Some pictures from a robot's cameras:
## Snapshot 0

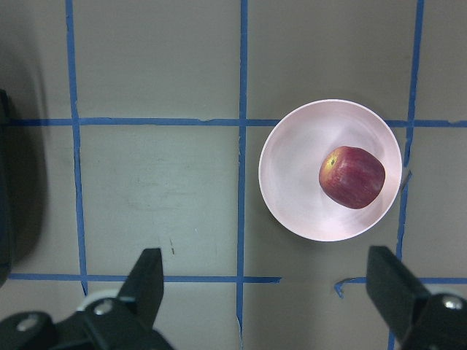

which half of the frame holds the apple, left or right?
Right
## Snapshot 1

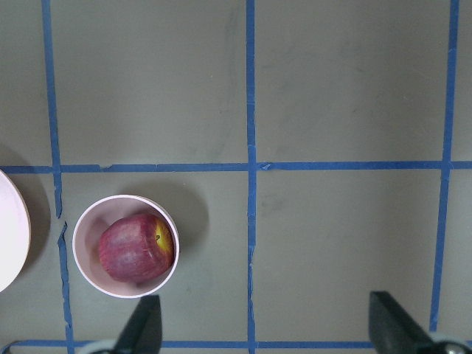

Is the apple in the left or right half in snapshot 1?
Left
